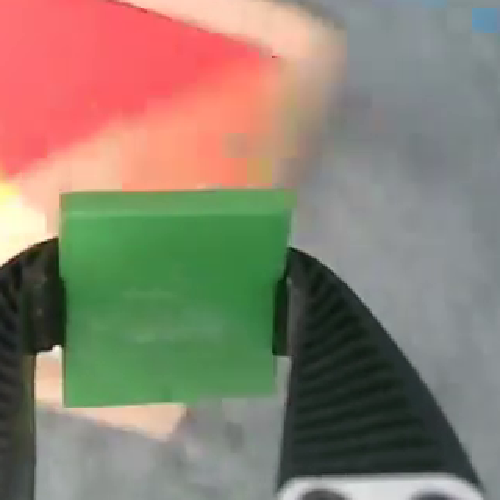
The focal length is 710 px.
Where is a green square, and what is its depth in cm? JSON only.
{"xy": [169, 252], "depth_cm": 12.2}
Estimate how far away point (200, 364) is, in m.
0.13
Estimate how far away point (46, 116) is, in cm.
17.1
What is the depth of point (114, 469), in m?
0.22
